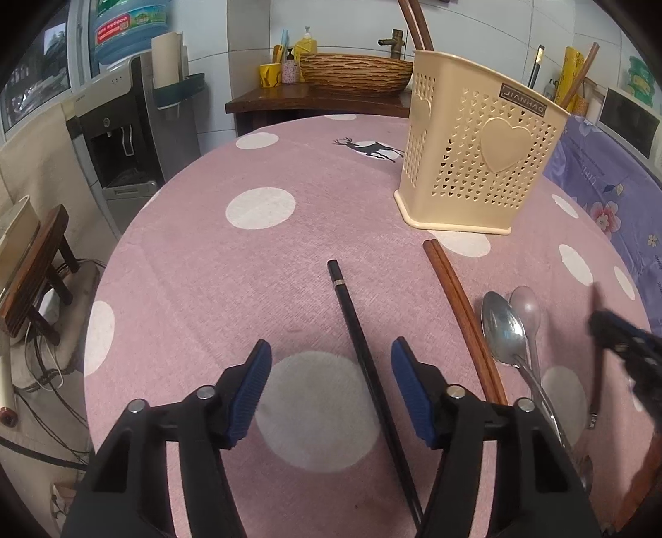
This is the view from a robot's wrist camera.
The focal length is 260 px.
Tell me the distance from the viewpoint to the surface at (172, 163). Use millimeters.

651mm

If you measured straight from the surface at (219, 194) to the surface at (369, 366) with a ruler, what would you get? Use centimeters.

22.8cm

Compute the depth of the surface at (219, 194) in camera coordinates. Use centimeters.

24.7cm

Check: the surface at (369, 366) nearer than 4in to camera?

no

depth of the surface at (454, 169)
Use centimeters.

17.2cm

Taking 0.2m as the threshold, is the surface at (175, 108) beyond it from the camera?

yes

